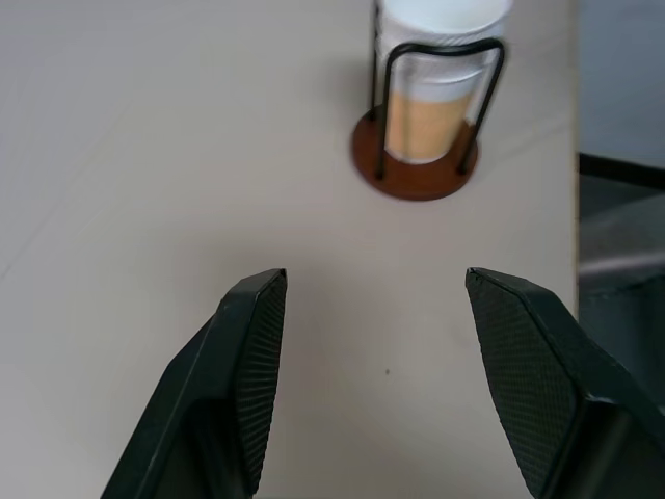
Given the point at (452, 108) and the point at (397, 199), return the one farther from the camera. Format: JSON
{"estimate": "point at (397, 199)"}
What's farther from the viewpoint: the point at (565, 254) or the point at (526, 447)? Format: JSON
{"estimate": "point at (565, 254)"}
Find the distance between the point at (397, 199) and the point at (526, 447). Use inches. Format: JSON
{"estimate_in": 9.7}
Measure how far the point at (452, 108) and the point at (241, 363) are from each other. Use inches. Format: JSON
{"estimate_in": 9.5}
Can you tell how much farther the camera is from the point at (360, 171) than from the point at (254, 316) (inches)? Format: JSON
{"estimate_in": 9.5}
So how far away from us is the point at (241, 363) in this picture (inches)? Format: JSON
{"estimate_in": 2.5}
